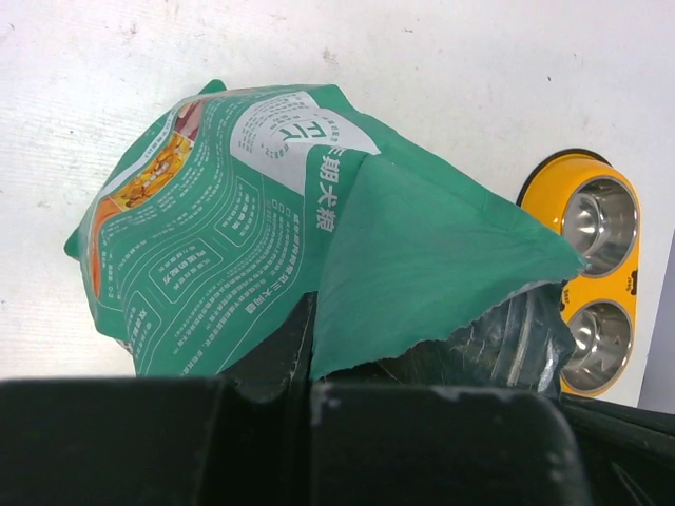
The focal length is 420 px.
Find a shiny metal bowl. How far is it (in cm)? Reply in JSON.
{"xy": [601, 213], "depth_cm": 58.3}
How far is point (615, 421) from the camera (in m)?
0.119
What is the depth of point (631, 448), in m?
0.112
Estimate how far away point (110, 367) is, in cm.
41.9
